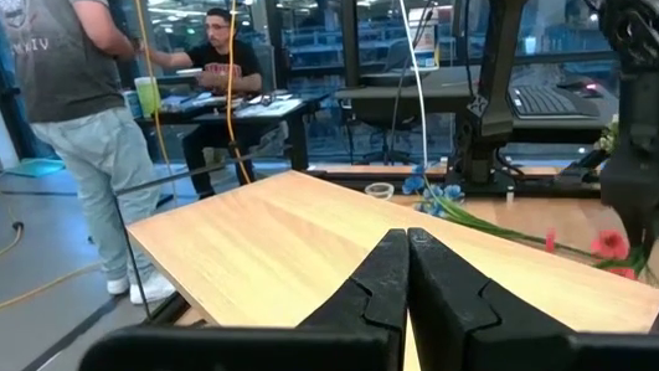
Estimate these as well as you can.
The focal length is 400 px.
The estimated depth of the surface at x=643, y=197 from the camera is 39.2 cm.
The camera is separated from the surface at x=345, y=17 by 112.5 cm.
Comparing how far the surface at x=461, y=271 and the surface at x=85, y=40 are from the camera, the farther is the surface at x=85, y=40.
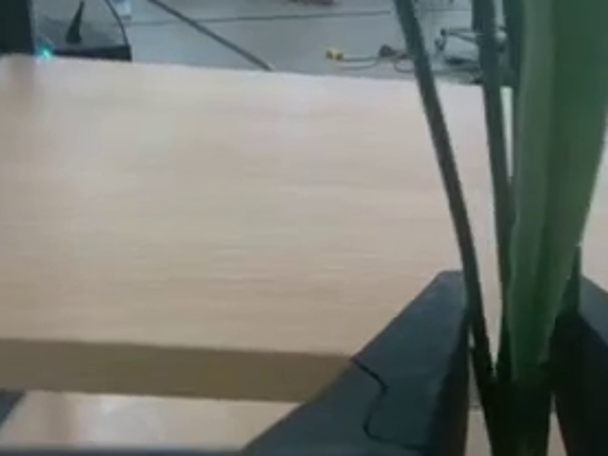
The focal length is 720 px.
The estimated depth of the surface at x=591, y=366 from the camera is 8.2 cm.
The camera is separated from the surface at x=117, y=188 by 20.2 cm.
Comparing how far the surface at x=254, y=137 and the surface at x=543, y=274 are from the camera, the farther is the surface at x=254, y=137.
